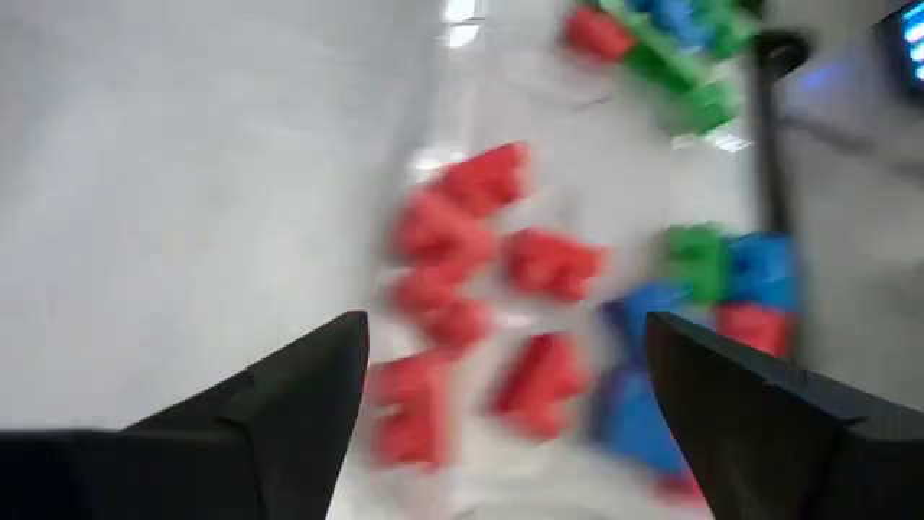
Listing them left to right as the camera sees them, which should I name first, the red block at column 546, row 377 or the green block at column 698, row 247? the red block
If the gripper drifted off the green block at column 698, row 247 and ended up over the red block at column 546, row 377, which way did it drift, left or right? left
Scanning this photo from top to bottom, which of the red block at column 546, row 377 or the green block at column 698, row 247 do you reach last? the red block
